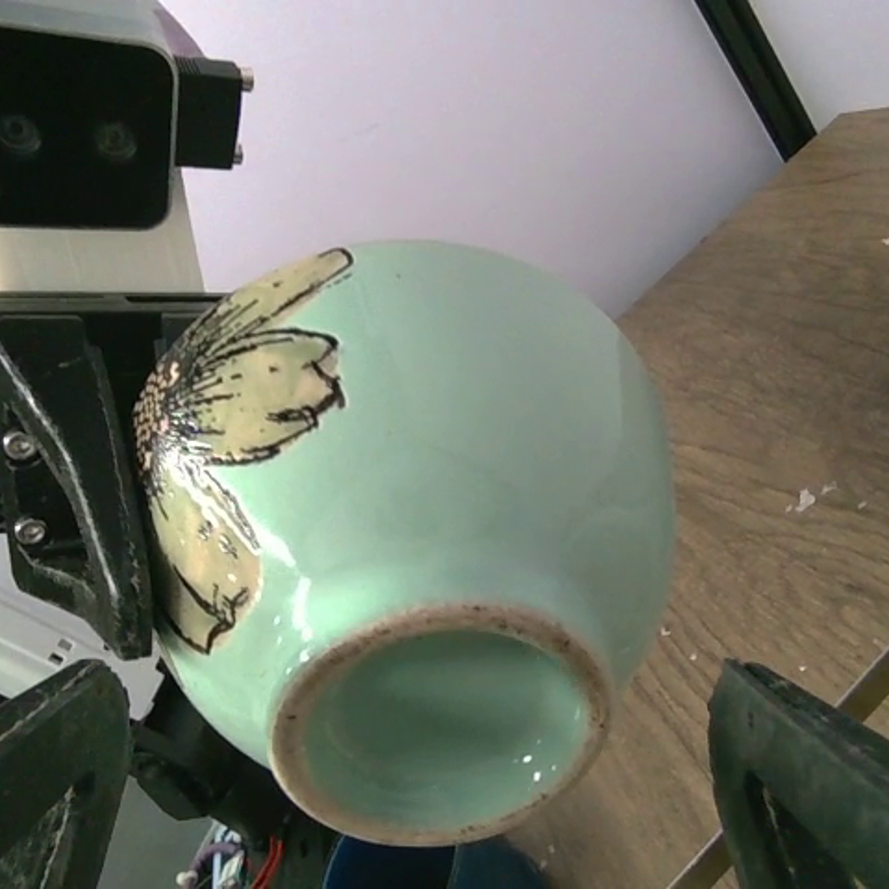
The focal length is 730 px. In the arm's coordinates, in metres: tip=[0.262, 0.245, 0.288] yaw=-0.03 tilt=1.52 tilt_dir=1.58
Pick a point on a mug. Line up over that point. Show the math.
Mug: at (404, 458)
Where the gripper would land: below the image
Error right in the image ~ 0.012 m
Error up in the image ~ 0.026 m
Image right, in the arm's axes = (cos(yaw), sin(yaw)) = (cos(-0.03), sin(-0.03)) = (1.000, -0.030)
Image up, in the arm's axes = (-sin(yaw), cos(yaw)) = (0.030, 1.000)
Move = error right * image right + error up * image up = 0.012 * (1.000, -0.030) + 0.026 * (0.030, 1.000) = (0.013, 0.026) m
Target = tip + move = (0.262, 0.245) + (0.013, 0.026) = (0.275, 0.271) m
Length of the move = sqrt(0.013**2 + 0.026**2) = 0.029 m
Lined up to begin with (within 0.02 m)? 0.029 >= 0.02, so no
